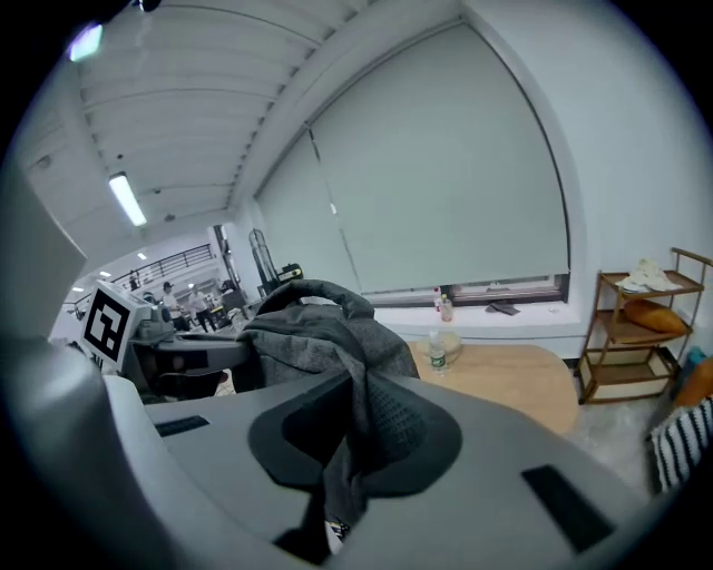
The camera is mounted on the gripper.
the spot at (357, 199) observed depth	1.66 meters.
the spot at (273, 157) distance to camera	2.15 meters.
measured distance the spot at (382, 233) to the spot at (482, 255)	0.92 meters.
